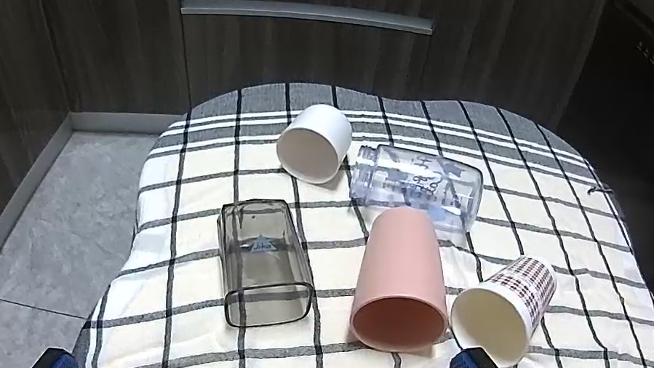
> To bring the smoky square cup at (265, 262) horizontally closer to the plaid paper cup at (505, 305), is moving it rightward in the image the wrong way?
No.
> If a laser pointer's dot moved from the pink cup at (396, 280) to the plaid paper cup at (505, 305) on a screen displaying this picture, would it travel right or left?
Right.
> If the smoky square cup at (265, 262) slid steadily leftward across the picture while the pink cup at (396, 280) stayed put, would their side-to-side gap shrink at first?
No.
